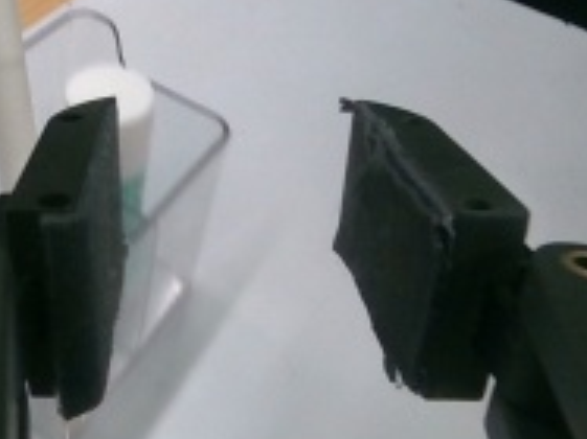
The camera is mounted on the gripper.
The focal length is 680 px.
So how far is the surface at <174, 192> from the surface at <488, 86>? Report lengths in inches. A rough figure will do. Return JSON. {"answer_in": 11}
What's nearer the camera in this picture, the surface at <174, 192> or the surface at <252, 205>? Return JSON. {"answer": "surface at <174, 192>"}
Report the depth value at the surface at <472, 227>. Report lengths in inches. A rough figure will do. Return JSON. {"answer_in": 3}
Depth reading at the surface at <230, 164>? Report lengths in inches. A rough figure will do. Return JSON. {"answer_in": 13}
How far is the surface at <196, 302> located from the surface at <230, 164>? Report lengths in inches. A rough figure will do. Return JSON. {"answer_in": 3}
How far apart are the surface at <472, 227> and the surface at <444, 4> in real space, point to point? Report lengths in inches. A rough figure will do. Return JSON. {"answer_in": 16}
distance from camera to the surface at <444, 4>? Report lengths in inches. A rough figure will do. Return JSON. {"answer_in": 18}
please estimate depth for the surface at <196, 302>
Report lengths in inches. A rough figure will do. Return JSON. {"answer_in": 10}
